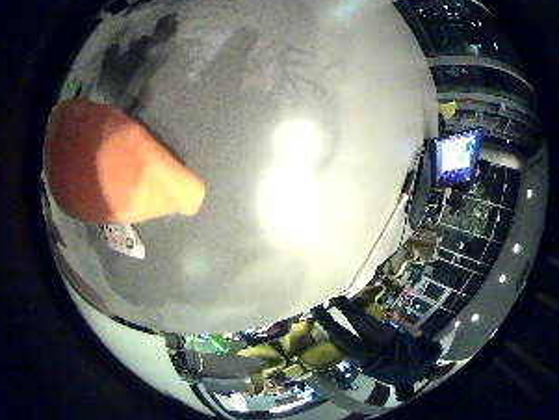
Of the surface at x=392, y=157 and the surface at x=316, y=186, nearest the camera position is the surface at x=316, y=186.
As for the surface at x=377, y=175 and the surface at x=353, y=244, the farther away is the surface at x=353, y=244.
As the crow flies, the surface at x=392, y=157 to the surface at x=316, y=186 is 7.1 in.
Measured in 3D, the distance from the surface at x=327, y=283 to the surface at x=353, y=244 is 3.0 in.
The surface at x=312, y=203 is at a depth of 5.2 in.
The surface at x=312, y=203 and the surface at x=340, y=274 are 6.4 in apart.
